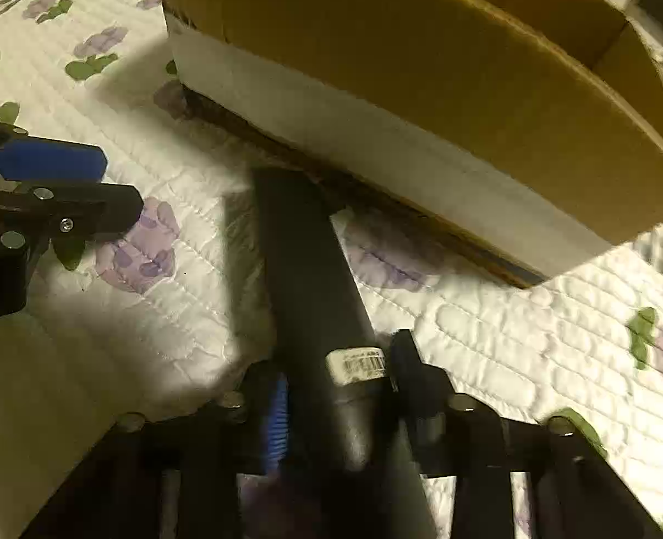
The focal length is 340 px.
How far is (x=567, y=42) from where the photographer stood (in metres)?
0.154

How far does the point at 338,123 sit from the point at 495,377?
0.351 feet

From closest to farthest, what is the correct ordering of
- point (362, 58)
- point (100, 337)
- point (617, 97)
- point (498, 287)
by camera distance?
point (617, 97) → point (362, 58) → point (100, 337) → point (498, 287)

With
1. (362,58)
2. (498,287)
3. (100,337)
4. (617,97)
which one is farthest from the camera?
(498,287)

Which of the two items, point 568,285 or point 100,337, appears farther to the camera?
point 568,285

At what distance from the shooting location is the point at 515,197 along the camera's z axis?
9.5 centimetres

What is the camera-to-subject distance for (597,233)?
3.43 inches

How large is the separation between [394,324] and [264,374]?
5.0cm

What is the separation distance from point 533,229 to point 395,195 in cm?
5.3

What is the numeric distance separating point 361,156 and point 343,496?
10.7 cm

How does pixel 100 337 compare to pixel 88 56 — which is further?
pixel 88 56

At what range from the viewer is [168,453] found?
0.070 meters

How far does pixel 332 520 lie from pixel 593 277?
160 mm

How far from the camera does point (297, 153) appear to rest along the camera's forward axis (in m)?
0.135

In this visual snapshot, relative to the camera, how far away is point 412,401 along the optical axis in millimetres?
82

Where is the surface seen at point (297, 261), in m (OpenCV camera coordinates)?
(-0.011, -0.003, 0.111)

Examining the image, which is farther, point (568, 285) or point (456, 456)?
point (568, 285)

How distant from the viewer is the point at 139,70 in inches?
6.03

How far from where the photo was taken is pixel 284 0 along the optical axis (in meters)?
0.070

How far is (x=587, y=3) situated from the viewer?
4.69 inches

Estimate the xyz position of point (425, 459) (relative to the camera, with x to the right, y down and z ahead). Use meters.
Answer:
(0.023, 0.048, 0.073)

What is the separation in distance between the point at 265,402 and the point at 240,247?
0.062m

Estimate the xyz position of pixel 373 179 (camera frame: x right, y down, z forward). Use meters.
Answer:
(0.016, -0.034, 0.123)
